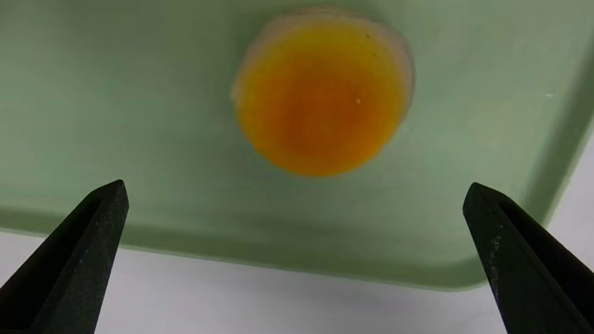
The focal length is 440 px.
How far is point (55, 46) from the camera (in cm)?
18.2
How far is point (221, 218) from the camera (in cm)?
21.2
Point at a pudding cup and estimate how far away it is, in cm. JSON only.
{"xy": [322, 91], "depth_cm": 13.9}
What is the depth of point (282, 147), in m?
0.151
